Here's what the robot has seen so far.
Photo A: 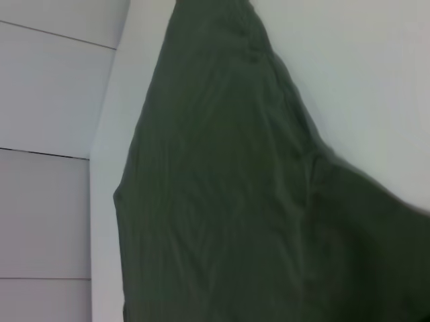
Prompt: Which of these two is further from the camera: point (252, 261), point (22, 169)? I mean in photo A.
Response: Point (22, 169)

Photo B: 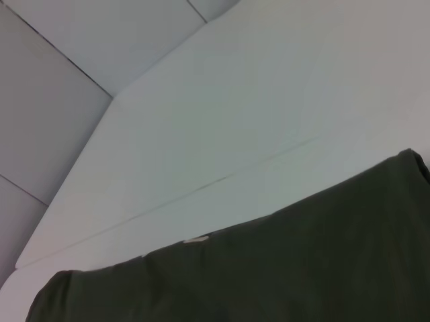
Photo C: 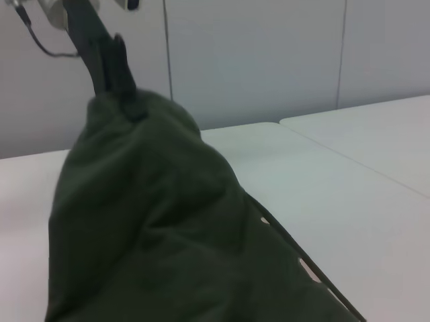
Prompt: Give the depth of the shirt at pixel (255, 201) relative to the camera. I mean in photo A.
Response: 32cm

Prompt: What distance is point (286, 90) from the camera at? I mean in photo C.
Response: 89cm

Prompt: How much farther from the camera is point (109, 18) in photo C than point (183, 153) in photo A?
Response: 24cm

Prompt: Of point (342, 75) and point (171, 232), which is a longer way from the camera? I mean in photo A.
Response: Point (171, 232)

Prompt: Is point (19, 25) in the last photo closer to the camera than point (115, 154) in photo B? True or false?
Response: True

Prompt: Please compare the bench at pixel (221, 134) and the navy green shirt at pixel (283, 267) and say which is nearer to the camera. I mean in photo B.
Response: The navy green shirt

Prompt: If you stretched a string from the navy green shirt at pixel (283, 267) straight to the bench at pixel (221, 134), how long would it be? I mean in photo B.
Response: 26cm

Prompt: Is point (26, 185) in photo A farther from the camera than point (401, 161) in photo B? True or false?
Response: True

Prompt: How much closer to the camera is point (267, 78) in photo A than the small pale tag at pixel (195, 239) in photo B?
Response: 10cm

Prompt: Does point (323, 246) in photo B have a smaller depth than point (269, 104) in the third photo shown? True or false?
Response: True

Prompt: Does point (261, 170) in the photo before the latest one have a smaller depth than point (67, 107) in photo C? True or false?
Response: True

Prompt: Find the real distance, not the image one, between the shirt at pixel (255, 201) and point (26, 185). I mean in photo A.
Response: 96cm

